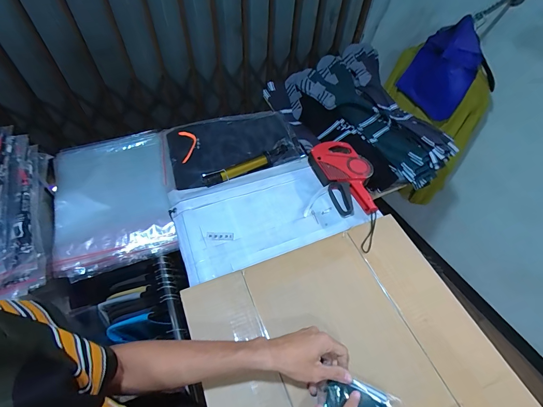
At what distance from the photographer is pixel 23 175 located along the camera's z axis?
2.122 ft

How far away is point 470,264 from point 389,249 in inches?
49.19

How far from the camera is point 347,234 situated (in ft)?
2.20

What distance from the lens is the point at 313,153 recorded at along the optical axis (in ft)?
2.48

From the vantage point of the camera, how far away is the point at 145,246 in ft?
2.41

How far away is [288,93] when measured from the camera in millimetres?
1109

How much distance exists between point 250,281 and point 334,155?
390mm

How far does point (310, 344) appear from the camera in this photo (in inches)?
18.75

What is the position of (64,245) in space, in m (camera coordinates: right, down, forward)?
(-0.496, 0.100, 0.706)

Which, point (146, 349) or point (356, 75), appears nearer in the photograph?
point (146, 349)

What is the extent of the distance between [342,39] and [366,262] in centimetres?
172.2

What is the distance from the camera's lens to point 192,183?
766 mm

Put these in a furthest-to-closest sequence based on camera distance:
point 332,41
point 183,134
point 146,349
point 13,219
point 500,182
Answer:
1. point 332,41
2. point 500,182
3. point 183,134
4. point 13,219
5. point 146,349

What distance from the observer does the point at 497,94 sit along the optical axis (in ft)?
4.26

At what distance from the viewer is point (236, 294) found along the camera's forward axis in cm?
57.8

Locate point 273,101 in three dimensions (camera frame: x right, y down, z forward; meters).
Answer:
(0.009, -0.406, 1.167)

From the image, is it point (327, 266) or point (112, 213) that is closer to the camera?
point (327, 266)

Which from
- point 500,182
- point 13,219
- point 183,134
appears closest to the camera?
point 13,219

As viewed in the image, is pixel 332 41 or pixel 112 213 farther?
pixel 332 41

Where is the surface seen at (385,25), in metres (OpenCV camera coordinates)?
(0.616, -0.963, 1.594)

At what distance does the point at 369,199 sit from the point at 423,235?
3.892 ft

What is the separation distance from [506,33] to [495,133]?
1.350 feet

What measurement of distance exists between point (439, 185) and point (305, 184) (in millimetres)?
1005
